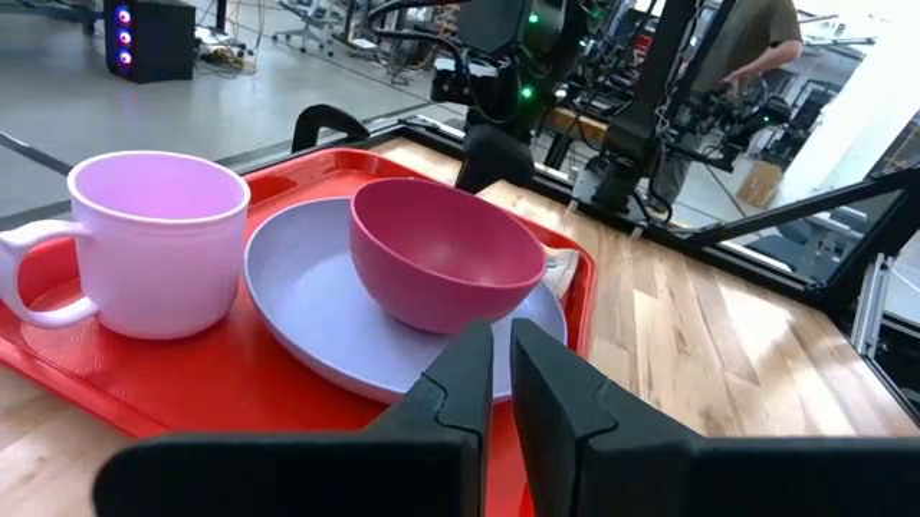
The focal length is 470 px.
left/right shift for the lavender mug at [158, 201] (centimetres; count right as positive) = -20.6
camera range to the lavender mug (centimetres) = 29.6
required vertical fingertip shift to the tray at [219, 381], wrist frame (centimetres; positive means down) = 10.4
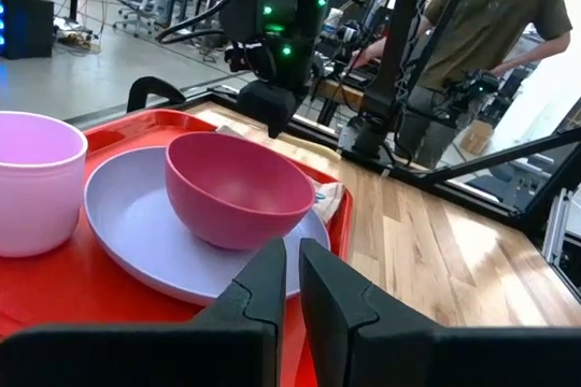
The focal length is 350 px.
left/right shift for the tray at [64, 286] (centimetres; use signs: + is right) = -16.5
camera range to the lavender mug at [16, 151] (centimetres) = 28.9
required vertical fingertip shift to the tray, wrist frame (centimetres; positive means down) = 10.1
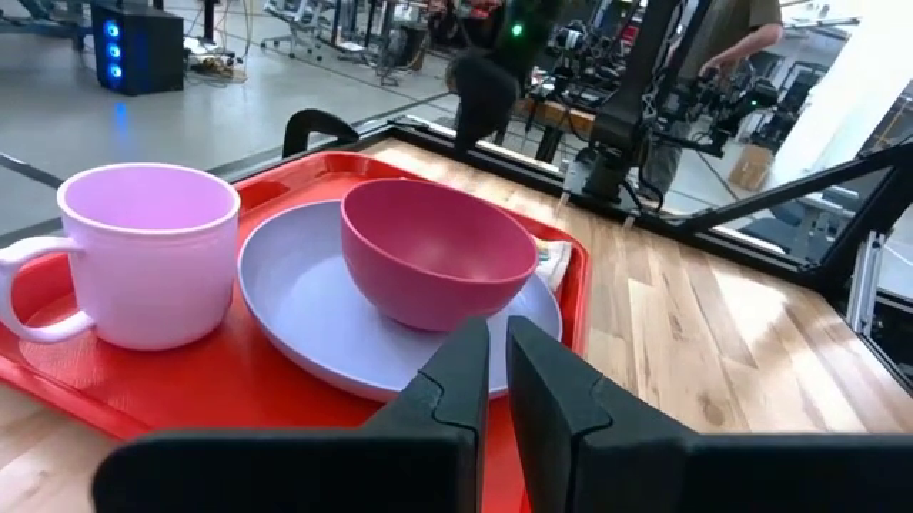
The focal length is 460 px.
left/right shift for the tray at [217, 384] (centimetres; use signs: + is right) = -15.6
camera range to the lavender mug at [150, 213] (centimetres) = 29.7
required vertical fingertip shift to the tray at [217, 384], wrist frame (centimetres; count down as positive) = 10.9
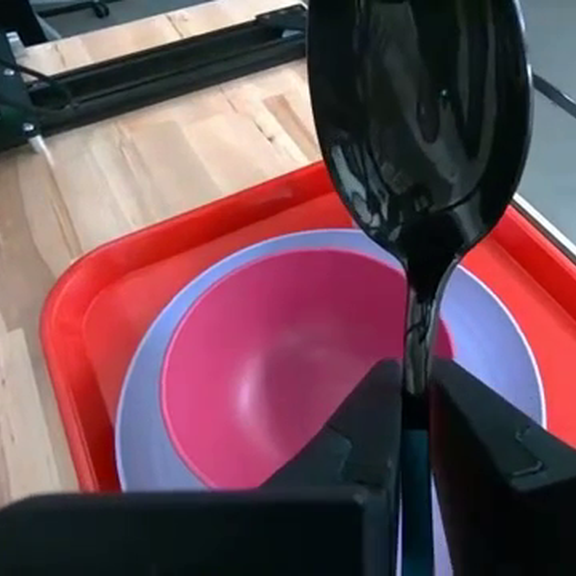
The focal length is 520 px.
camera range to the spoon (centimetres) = 9.5
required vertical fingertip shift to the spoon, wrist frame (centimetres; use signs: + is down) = -5.8
